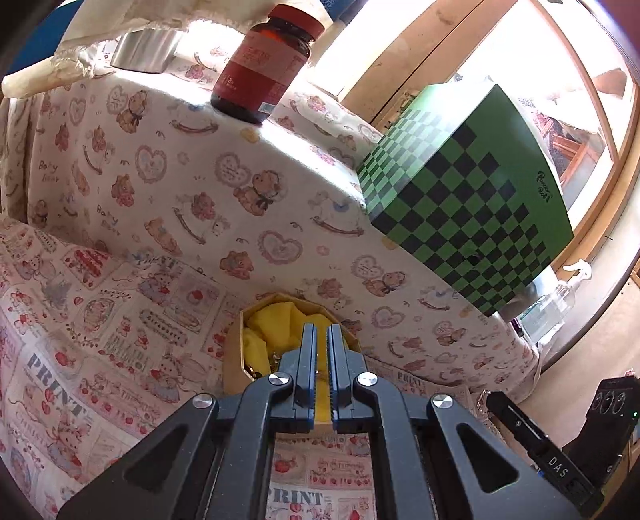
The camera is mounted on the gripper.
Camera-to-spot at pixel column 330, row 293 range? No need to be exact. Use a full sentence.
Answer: In camera coordinates, the spot at pixel column 330, row 293 has a depth of 9 in.
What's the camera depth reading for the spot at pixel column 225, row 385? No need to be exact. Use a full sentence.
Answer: The camera sees the spot at pixel column 225, row 385 at a depth of 6 in.
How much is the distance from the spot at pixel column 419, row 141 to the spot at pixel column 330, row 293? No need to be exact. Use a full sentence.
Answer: Measured in 3D, the distance from the spot at pixel column 419, row 141 to the spot at pixel column 330, row 293 is 6 in.
